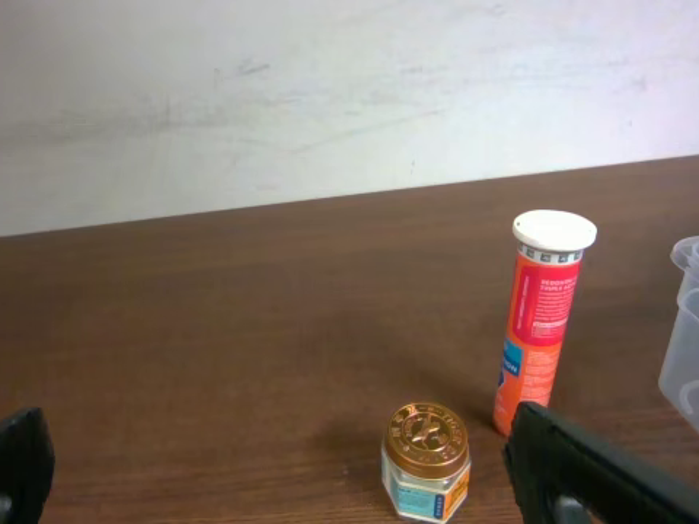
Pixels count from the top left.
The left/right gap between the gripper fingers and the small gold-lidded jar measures 2.6 inches right.
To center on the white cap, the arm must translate right.
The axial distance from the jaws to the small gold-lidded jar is 3.5 inches.
